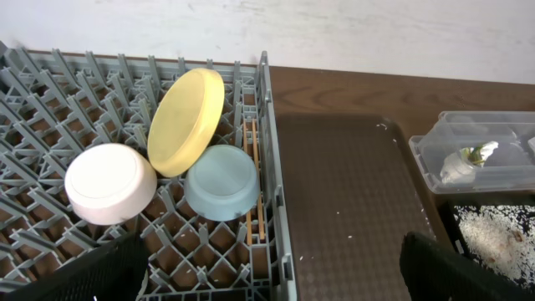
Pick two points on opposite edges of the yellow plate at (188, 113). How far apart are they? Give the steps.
Actual size: about 16.6 cm
Edge pixels: (159, 172), (210, 70)
Size in the image = sqrt((210 - 159)^2 + (172 - 70)^2) = 114 px
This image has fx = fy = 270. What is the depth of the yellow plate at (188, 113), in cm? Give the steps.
Depth = focal length * actual size / size in the image = 270 * 16.6 / 114 = 39.3 cm
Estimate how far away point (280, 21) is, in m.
0.574
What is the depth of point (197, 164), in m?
0.392
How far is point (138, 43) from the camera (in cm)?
58.6
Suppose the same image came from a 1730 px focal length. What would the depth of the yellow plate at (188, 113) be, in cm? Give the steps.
Depth = focal length * actual size / size in the image = 1730 * 16.6 / 114 = 251.9 cm
